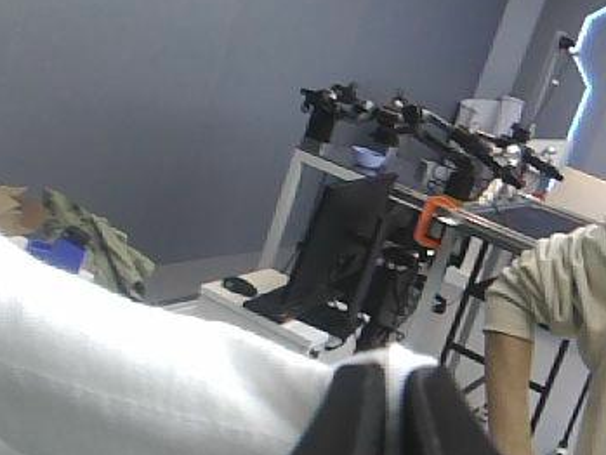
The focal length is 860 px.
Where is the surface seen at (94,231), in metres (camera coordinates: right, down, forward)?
(-0.648, 0.012, 2.770)

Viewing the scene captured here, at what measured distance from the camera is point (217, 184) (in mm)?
3676

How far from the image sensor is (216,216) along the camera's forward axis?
12.338 ft

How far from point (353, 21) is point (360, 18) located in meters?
0.056

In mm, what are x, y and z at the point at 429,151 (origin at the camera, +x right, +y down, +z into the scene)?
(439, -262, 2942)

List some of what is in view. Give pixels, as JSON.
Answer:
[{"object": "T-shirt", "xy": [40, 379]}]

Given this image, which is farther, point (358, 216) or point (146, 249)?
point (146, 249)

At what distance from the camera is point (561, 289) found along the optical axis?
0.982 metres

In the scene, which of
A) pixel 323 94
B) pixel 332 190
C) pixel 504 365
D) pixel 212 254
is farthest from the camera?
pixel 212 254

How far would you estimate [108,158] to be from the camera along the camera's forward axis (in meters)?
3.100

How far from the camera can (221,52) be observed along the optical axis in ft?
10.847

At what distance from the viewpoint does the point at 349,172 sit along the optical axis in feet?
9.389

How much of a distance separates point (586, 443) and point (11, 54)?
84.55 inches

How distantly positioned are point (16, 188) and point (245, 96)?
1.249m

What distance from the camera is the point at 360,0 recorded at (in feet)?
12.803

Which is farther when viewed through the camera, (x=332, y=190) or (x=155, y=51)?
(x=155, y=51)

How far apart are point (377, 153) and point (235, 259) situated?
114.2 centimetres

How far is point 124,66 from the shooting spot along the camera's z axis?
116.35 inches
